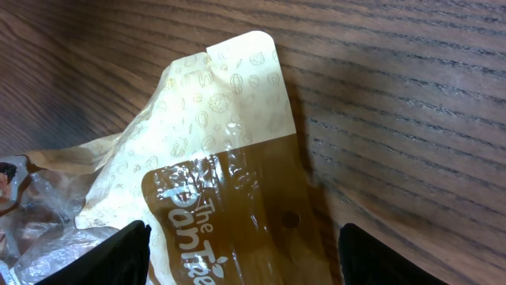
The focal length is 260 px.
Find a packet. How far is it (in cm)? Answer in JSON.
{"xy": [201, 175], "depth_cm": 10.0}
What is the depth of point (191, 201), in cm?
10.1
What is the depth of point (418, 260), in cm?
10.6
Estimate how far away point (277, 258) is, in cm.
10.4
